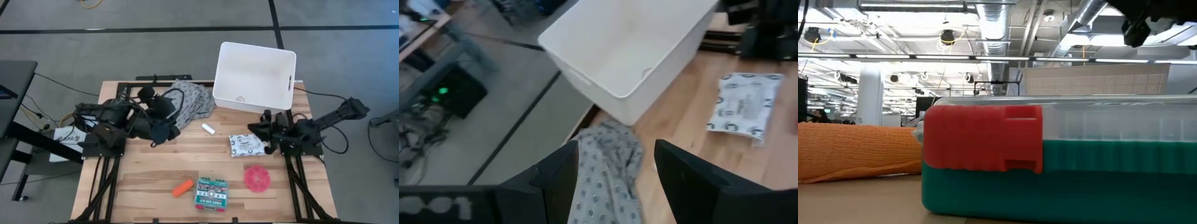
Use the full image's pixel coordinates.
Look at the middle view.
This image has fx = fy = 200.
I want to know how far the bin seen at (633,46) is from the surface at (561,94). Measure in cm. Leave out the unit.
147.9
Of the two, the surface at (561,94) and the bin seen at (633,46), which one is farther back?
surface at (561,94)
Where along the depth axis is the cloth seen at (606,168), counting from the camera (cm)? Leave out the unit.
46.3
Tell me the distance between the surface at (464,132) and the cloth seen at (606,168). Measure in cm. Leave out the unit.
243.7
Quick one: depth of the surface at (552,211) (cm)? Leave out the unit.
6.5
